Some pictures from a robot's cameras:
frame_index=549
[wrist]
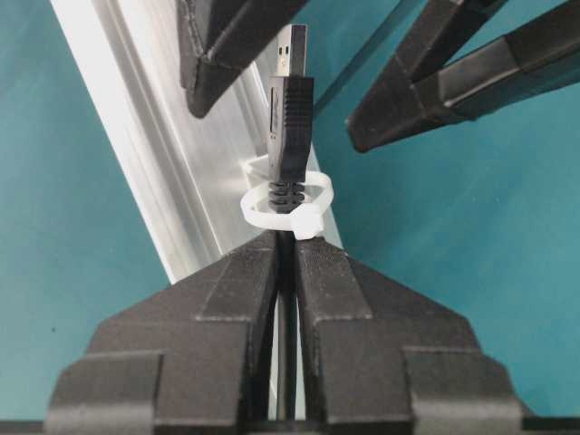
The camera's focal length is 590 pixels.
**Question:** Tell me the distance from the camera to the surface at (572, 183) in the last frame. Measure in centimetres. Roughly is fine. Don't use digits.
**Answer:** twenty-five centimetres

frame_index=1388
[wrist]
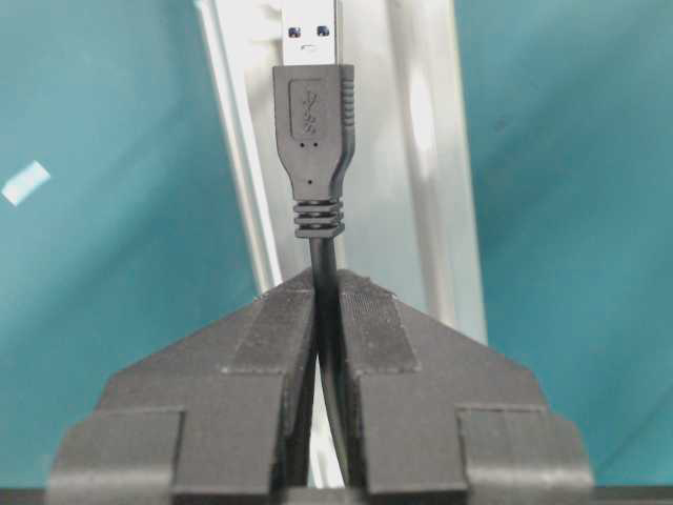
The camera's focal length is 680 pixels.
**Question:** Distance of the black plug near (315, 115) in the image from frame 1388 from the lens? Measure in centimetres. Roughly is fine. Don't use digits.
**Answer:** twelve centimetres

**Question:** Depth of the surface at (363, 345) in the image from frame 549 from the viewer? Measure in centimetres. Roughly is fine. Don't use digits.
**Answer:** eight centimetres

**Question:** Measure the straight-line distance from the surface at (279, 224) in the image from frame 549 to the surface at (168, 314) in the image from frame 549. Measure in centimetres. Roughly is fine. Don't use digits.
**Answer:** five centimetres

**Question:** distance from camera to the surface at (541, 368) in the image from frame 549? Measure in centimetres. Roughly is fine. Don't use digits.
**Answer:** twenty-eight centimetres

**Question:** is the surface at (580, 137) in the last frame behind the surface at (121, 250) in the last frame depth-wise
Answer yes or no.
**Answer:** yes

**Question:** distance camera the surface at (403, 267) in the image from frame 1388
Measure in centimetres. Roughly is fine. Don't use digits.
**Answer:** nineteen centimetres

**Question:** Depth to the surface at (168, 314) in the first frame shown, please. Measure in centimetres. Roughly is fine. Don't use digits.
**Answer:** ten centimetres

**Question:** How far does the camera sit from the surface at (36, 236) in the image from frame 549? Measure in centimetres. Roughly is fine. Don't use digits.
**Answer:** twenty centimetres

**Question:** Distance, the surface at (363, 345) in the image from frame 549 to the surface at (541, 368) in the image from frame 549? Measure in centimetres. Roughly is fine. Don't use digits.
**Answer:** twenty-three centimetres

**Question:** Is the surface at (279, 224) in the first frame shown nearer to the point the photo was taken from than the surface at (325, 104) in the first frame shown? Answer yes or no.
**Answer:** yes

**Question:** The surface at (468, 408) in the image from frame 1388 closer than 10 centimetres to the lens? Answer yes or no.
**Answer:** yes

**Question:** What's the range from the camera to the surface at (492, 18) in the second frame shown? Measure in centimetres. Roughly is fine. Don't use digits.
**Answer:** twenty centimetres

